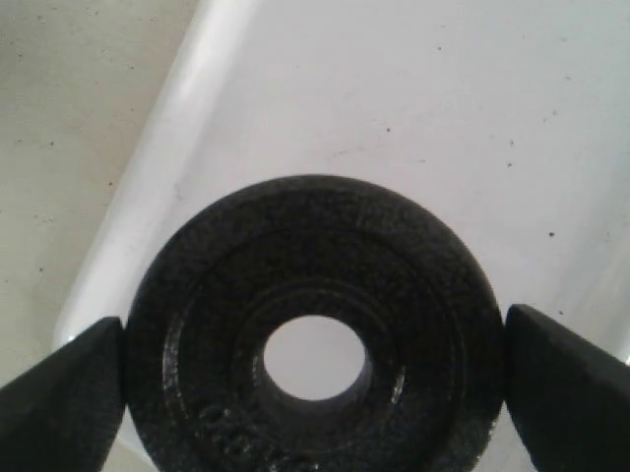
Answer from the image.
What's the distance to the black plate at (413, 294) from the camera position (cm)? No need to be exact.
10 centimeters or so.
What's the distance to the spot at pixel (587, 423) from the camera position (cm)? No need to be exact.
8 centimeters or so.
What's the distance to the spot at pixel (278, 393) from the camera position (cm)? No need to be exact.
8 centimeters or so.
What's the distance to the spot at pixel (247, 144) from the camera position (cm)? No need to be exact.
21 centimeters or so.
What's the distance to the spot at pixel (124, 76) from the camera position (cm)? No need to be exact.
22 centimeters or so.
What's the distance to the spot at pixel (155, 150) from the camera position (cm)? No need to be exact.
21 centimeters or so.
